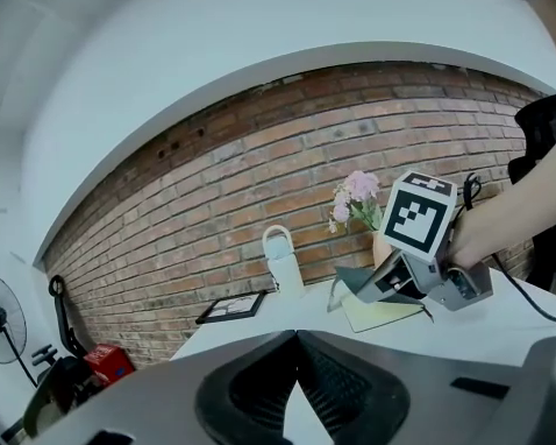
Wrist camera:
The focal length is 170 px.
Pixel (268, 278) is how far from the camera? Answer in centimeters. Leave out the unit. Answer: 57.6
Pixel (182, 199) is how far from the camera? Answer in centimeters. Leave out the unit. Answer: 62.0
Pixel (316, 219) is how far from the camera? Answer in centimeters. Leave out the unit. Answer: 53.9
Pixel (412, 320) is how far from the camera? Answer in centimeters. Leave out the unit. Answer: 22.8
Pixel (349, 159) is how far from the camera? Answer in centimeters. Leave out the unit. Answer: 51.6
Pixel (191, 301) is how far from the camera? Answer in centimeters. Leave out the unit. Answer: 64.0
